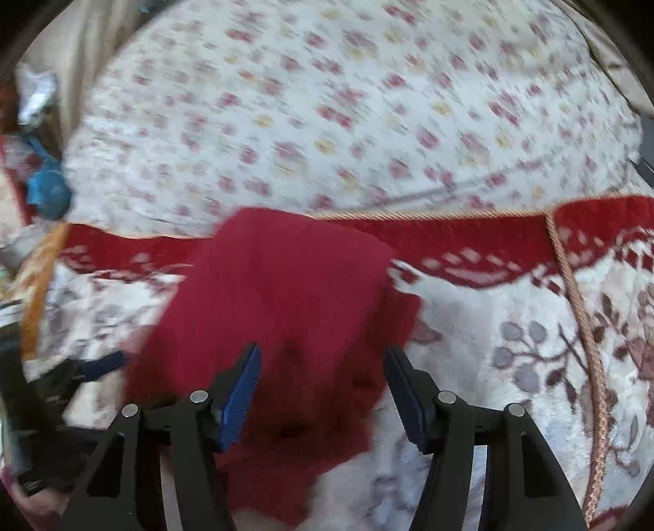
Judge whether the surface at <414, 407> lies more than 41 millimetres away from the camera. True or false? true
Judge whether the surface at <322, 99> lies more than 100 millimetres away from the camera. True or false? true
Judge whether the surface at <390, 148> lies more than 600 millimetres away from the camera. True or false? false
